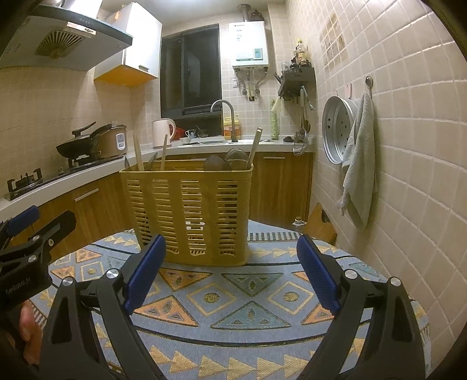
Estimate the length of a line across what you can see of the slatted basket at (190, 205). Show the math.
Actual size ≈ 16.5 cm
Edge pixels: (180, 263), (187, 160)
Size in the image = √((187 − 180)² + (263 − 160)²) = 103 px
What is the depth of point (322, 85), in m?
0.771
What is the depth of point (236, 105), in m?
1.636
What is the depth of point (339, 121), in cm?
63.6
